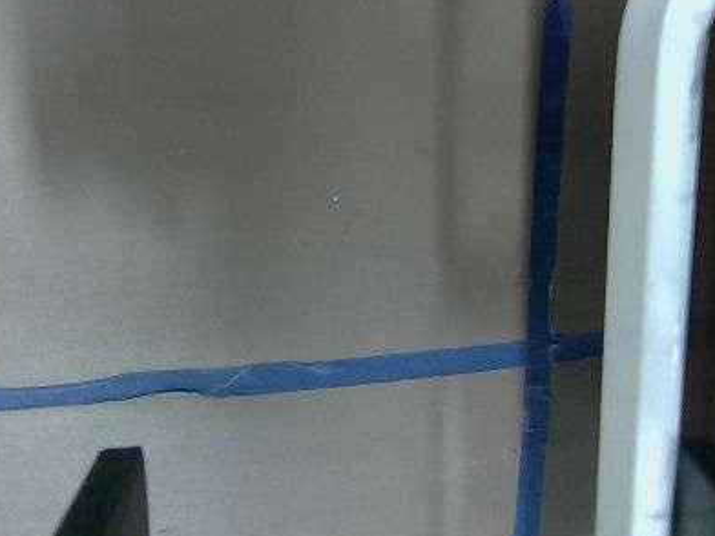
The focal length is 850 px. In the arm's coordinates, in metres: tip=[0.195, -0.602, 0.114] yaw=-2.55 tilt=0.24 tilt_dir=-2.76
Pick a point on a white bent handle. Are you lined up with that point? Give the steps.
White bent handle: at (673, 4)
Spot straight below the gripper: (285, 276)
Gap right in the picture ≈ 0.057 m
Gap up in the picture ≈ 0.085 m
Picture right, in the arm's axes = (cos(yaw), sin(yaw)) = (cos(-2.55), sin(-2.55)) = (-0.830, -0.558)
Picture up, in the arm's axes = (-sin(yaw), cos(yaw)) = (0.558, -0.830)
Move = gap right · picture right + gap up · picture up = 0.057 · (-0.830, -0.558) + 0.085 · (0.558, -0.830) = (0.000, -0.102) m
Target = tip + move = (0.195, -0.602) + (0.000, -0.102) = (0.195, -0.704) m
Length of the move = √(0.000² + (-0.102)²) = 0.102 m
Lined up (within 0.02 m)? 0.102 ≥ 0.02, so no
